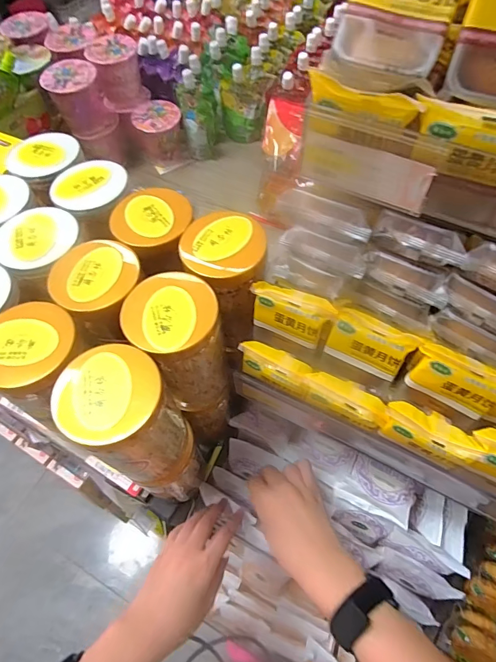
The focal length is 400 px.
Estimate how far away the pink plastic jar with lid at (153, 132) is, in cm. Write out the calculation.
Edge pixels: (159, 100), (159, 171)
True span ~ 14.7 cm
Span in the image = 171 - 100 = 71 px
Depth = focal length * true span / span in the image = 400 * 14.7 / 71 = 82.8 cm
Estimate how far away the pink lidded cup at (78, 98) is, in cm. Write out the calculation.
Edge pixels: (60, 60), (94, 135)
True span ~ 15.4 cm
Span in the image = sqrt((94 - 60)**2 + (135 - 60)**2) = 82 px
Depth = focal length * true span / span in the image = 400 * 15.4 / 82 = 75.1 cm
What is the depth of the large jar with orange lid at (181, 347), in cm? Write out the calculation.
Edge pixels: (129, 293), (225, 427)
True span ~ 18.3 cm
Span in the image = sqrt((225 - 129)**2 + (427 - 293)**2) = 165 px
Depth = focal length * true span / span in the image = 400 * 18.3 / 165 = 44.4 cm
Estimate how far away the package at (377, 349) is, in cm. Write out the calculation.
Edge pixels: (331, 327), (404, 361)
True span ~ 7.1 cm
Span in the image = sqrt((404 - 331)**2 + (361 - 327)**2) = 81 px
Depth = focal length * true span / span in the image = 400 * 7.1 / 81 = 35.1 cm
